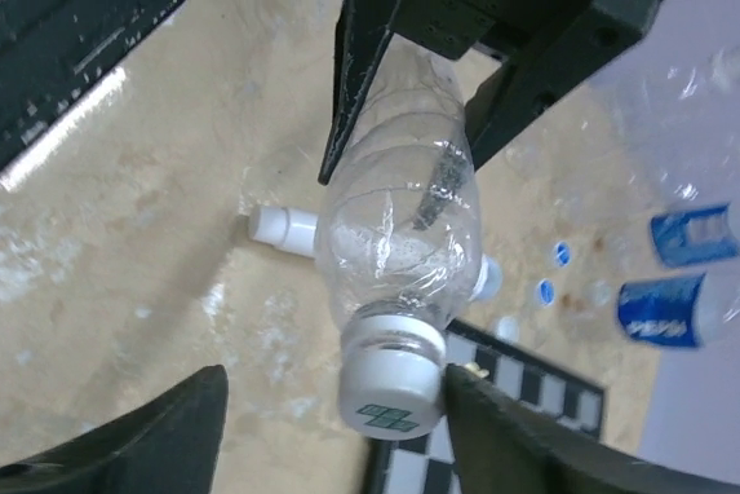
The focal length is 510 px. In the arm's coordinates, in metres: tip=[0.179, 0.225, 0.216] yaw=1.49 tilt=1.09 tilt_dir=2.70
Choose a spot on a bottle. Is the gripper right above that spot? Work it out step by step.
Bottle: pixel (399, 263)
Going straight down, the gripper lands at: (332, 378)
Offset right in the picture ≈ 0.016 m
Offset up in the picture ≈ 0.034 m
Picture right, in the arm's axes = (cos(yaw), sin(yaw)) = (cos(1.49), sin(1.49)) = (0.081, 0.997)
Picture up, in the arm's axes = (-sin(yaw), cos(yaw)) = (-0.997, 0.081)
Move = offset right × picture right + offset up × picture up = 0.016 × (0.081, 0.997) + 0.034 × (-0.997, 0.081) = (-0.033, 0.019) m
Target = tip + move = (0.179, 0.225) + (-0.033, 0.019) = (0.146, 0.244) m
Distance to move = √((-0.033)² + 0.019²) = 0.038 m
Lined up (within 0.02 m)? 0.038 ≥ 0.02, so no
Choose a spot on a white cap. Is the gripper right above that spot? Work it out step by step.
White cap: pixel (284, 228)
Going straight down, the gripper lands at: (332, 378)
Offset right in the picture ≈ 0.081 m, ignoring height (the point only appears left of the landing spot because of the viewpoint)
Offset up in the picture ≈ 0.099 m
Picture right, in the arm's axes = (cos(yaw), sin(yaw)) = (cos(1.49), sin(1.49)) = (0.081, 0.997)
Picture up, in the arm's axes = (-sin(yaw), cos(yaw)) = (-0.997, 0.081)
Move = offset right × picture right + offset up × picture up = 0.081 × (0.081, 0.997) + 0.099 × (-0.997, 0.081) = (-0.092, 0.089) m
Target = tip + move = (0.179, 0.225) + (-0.092, 0.089) = (0.087, 0.314) m
Distance to move = √((-0.092)² + 0.089²) = 0.128 m
Lined up (within 0.02 m)? 0.128 ≥ 0.02, so no
